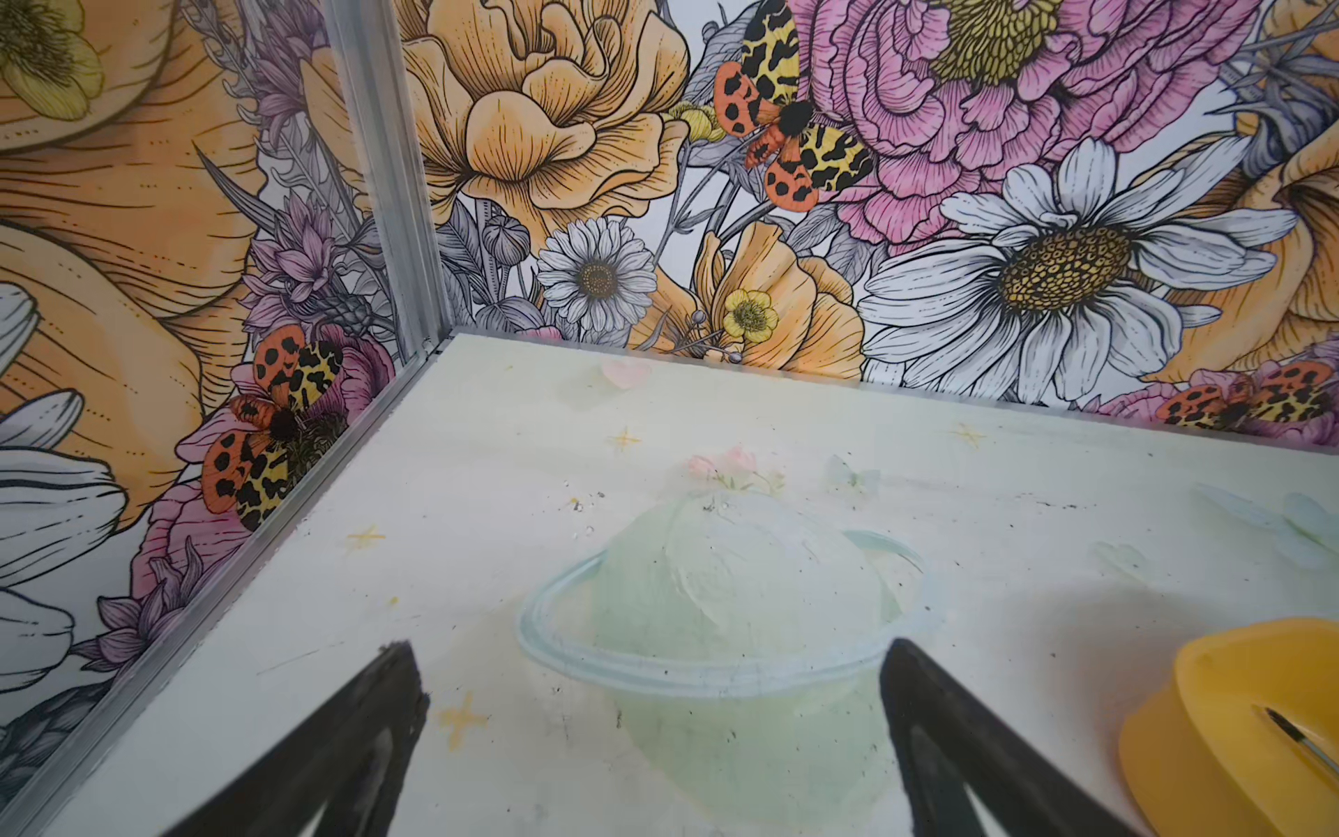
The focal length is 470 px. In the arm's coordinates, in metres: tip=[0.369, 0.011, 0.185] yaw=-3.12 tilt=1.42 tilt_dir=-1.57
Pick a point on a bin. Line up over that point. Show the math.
Bin: at (1188, 754)
Where the gripper would land: below the picture
Gap right in the picture ≈ 0.248 m
Gap up in the picture ≈ 0.035 m
Picture right, in the arm's axes = (cos(yaw), sin(yaw)) = (cos(-3.12), sin(-3.12)) = (-1.000, -0.022)
Picture up, in the arm's axes = (-sin(yaw), cos(yaw)) = (0.022, -1.000)
Move = gap right × picture right + gap up × picture up = 0.248 × (-1.000, -0.022) + 0.035 × (0.022, -1.000) = (-0.247, -0.040) m
New position = tip + move = (0.369, 0.011) + (-0.247, -0.040) = (0.122, -0.029) m
Distance to move = √((-0.247)² + (-0.040)²) = 0.250 m
Lined up already (within 0.02 m)? 0.250 ≥ 0.02, so no
